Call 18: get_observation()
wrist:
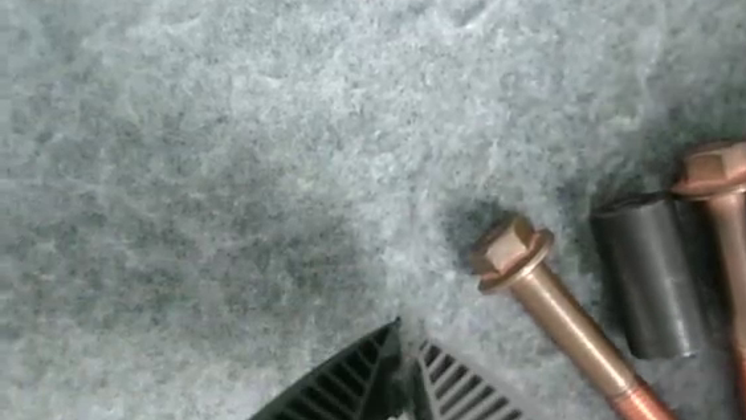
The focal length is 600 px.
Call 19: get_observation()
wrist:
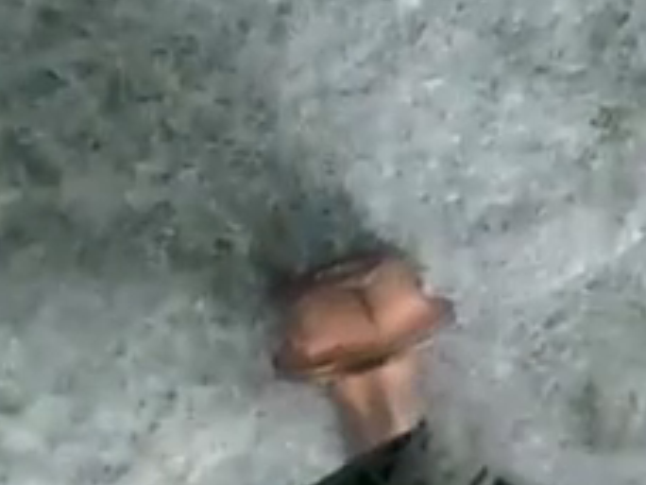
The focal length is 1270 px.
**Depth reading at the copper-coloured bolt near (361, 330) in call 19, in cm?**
14.1 centimetres.

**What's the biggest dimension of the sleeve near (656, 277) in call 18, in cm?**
3.6 centimetres.

